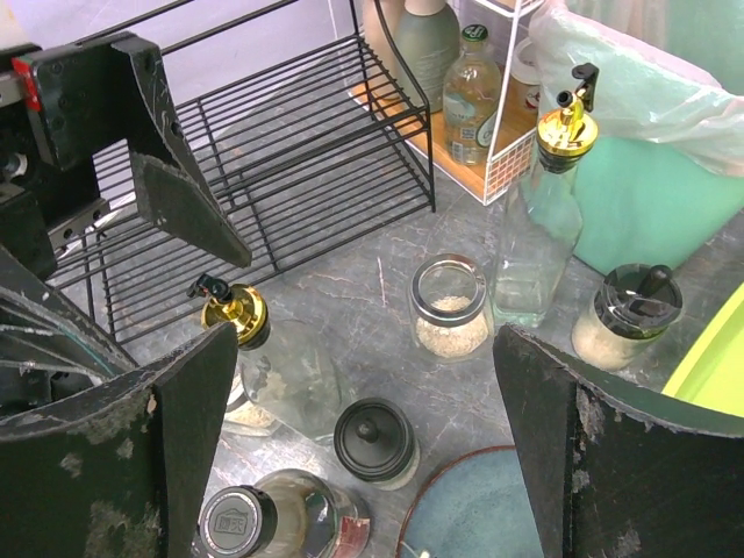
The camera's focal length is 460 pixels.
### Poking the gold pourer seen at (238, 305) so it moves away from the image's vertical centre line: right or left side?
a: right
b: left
a

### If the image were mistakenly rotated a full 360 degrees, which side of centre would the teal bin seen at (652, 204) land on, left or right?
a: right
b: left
a

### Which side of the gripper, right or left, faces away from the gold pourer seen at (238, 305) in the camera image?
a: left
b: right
b

